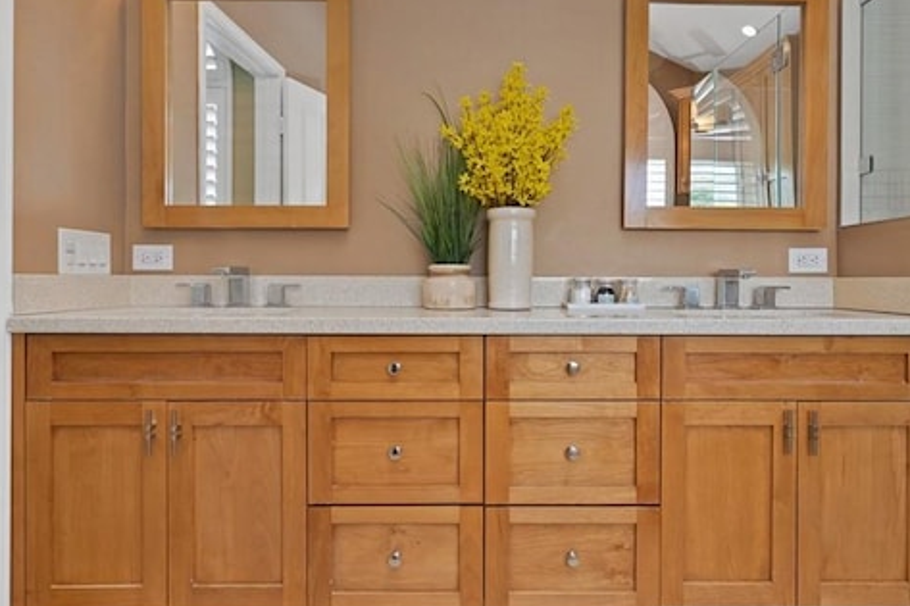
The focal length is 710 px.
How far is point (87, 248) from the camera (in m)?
1.968
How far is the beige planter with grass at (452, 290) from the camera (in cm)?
209.2
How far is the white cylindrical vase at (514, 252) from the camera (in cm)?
208.4
